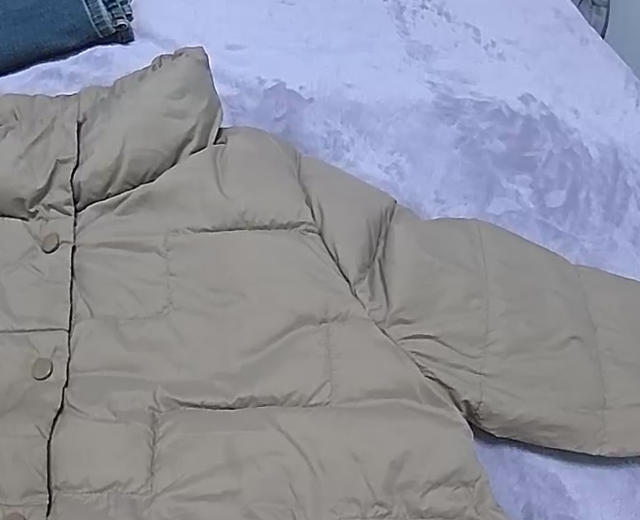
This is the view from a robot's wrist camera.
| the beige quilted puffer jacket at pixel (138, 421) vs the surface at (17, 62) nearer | the beige quilted puffer jacket at pixel (138, 421) |
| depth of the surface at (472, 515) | 0.298 m |
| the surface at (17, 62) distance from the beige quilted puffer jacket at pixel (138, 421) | 0.434 m |
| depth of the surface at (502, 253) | 0.415 m |
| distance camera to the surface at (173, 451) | 0.284 m |
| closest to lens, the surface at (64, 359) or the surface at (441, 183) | the surface at (64, 359) |
